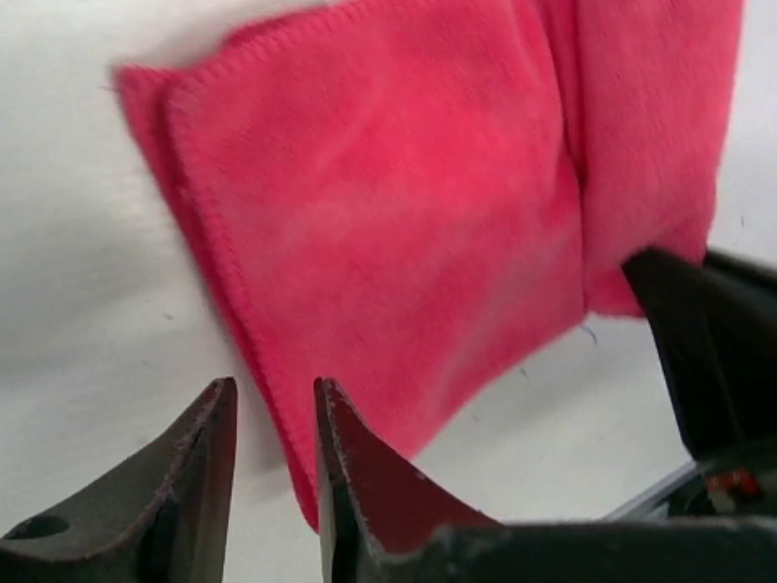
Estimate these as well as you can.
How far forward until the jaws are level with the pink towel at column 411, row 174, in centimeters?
About 8.6 cm, forward only.
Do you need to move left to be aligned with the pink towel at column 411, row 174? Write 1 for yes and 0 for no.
0
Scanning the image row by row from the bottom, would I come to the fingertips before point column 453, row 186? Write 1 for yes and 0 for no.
1.
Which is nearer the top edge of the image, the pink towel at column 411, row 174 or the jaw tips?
The pink towel at column 411, row 174 is nearer the top of the image than the jaw tips.
